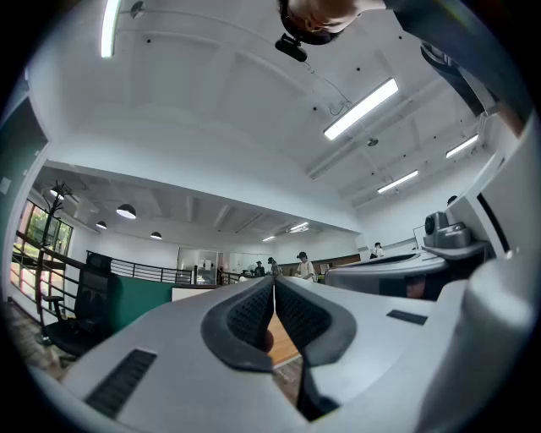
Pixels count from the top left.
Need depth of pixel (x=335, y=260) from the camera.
Roughly 454.7 cm from the viewpoint.

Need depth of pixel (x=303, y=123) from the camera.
Roughly 205.7 cm from the viewpoint.

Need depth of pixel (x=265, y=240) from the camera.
Roughly 591.4 cm from the viewpoint.

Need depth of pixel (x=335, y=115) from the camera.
Roughly 182.7 cm from the viewpoint.

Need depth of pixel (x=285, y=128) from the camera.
Roughly 215.1 cm from the viewpoint.

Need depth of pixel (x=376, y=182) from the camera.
Roughly 304.4 cm from the viewpoint.

